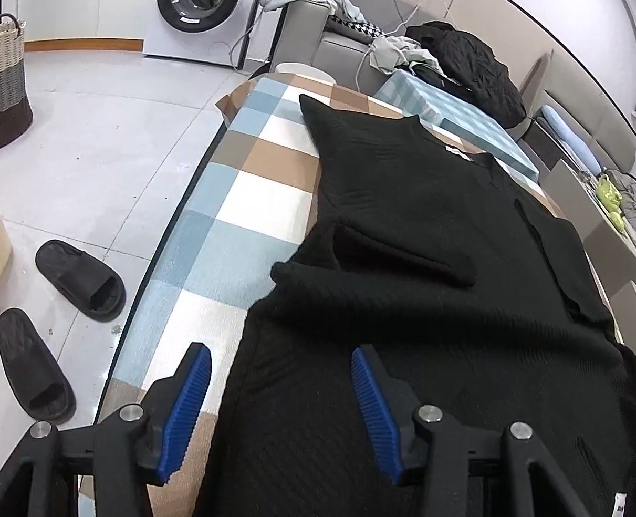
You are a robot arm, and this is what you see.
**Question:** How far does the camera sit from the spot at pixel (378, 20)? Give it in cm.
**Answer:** 182.0

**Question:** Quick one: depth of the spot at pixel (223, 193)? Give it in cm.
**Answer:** 27.1

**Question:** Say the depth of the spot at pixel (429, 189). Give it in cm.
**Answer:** 36.1

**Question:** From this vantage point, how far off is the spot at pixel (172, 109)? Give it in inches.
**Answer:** 51.6

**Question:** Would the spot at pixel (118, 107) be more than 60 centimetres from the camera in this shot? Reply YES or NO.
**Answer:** YES

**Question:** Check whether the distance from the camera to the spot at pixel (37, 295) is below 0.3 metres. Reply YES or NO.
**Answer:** NO

